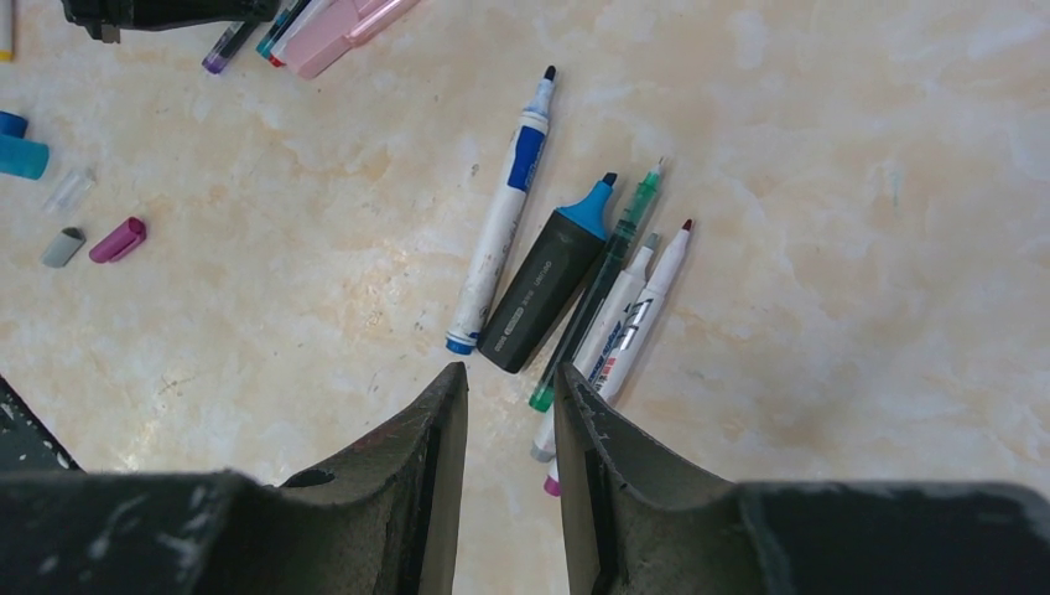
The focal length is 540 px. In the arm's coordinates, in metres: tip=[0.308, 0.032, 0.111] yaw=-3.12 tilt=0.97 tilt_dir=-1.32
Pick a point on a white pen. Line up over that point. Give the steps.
White pen: at (534, 123)
Where the gripper would land: (583, 361)
Gap right in the image ≈ -0.019 m
Gap up in the image ≈ 0.106 m
Image right, in the arm's axes = (cos(yaw), sin(yaw)) = (cos(-3.12), sin(-3.12)) = (-1.000, -0.022)
Image up, in the arm's axes = (-sin(yaw), cos(yaw)) = (0.022, -1.000)
Move = gap right · image right + gap up · image up = -0.019 · (-1.000, -0.022) + 0.106 · (0.022, -1.000) = (0.021, -0.106) m
Goal = tip + move = (0.308, 0.032) + (0.021, -0.106) = (0.329, -0.074) m
Length of the move = √(0.021² + (-0.106)²) = 0.108 m
Lined up already (within 0.02 m)? 0.108 ≥ 0.02, so no
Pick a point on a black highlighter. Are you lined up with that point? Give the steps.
Black highlighter: at (566, 248)
Where the gripper would land: (583, 361)
Gap right in the image ≈ -0.003 m
Gap up in the image ≈ 0.049 m
Image right, in the arm's axes = (cos(yaw), sin(yaw)) = (cos(-3.12), sin(-3.12)) = (-1.000, -0.022)
Image up, in the arm's axes = (-sin(yaw), cos(yaw)) = (0.022, -1.000)
Move = gap right · image right + gap up · image up = -0.003 · (-1.000, -0.022) + 0.049 · (0.022, -1.000) = (0.004, -0.049) m
Goal = tip + move = (0.308, 0.032) + (0.004, -0.049) = (0.312, -0.017) m
Length of the move = √(0.004² + (-0.049)²) = 0.049 m
Lined up (within 0.02 m)? 0.049 ≥ 0.02, so no
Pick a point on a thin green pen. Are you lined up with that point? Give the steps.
Thin green pen: at (618, 247)
Where the gripper would land: (583, 361)
Gap right in the image ≈ 0.018 m
Gap up in the image ≈ 0.050 m
Image right, in the arm's axes = (cos(yaw), sin(yaw)) = (cos(-3.12), sin(-3.12)) = (-1.000, -0.022)
Image up, in the arm's axes = (-sin(yaw), cos(yaw)) = (0.022, -1.000)
Move = gap right · image right + gap up · image up = 0.018 · (-1.000, -0.022) + 0.050 · (0.022, -1.000) = (-0.017, -0.050) m
Goal = tip + move = (0.308, 0.032) + (-0.017, -0.050) = (0.291, -0.018) m
Length of the move = √((-0.017)² + (-0.050)²) = 0.053 m
Lined up (within 0.02 m)? 0.053 ≥ 0.02, so no
